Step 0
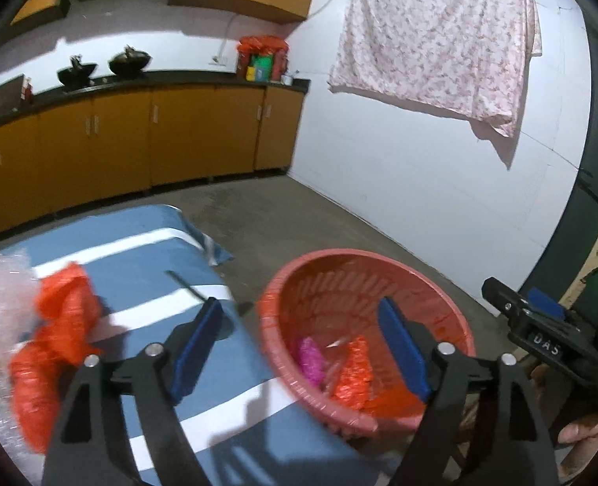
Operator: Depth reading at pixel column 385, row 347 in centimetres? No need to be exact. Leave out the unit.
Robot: 38
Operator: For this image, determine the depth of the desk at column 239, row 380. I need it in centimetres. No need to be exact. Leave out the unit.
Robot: 17
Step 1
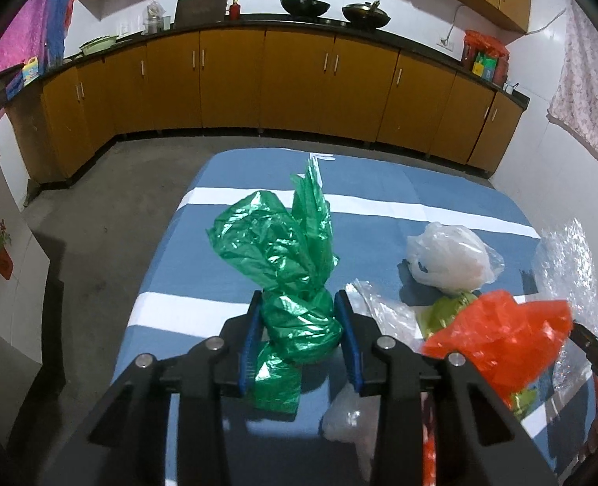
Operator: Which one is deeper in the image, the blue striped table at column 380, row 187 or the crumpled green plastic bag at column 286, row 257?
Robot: blue striped table
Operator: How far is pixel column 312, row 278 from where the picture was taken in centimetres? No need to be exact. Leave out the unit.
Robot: 10
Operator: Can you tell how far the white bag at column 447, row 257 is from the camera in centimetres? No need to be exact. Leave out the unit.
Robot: 14
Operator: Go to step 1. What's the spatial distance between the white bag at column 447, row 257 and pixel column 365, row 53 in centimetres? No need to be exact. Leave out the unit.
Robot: 138
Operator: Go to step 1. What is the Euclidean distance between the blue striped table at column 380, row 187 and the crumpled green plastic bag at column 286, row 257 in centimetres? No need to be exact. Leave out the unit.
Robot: 22
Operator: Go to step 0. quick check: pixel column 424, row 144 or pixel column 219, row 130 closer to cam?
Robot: pixel column 424, row 144
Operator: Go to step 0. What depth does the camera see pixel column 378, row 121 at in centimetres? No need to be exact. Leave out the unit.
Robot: 128
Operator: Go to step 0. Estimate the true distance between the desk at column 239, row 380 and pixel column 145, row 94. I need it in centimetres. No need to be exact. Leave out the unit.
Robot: 149
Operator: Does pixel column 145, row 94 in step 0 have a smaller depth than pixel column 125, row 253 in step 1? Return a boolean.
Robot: false
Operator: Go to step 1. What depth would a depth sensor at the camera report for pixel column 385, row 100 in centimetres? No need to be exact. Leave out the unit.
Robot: 120
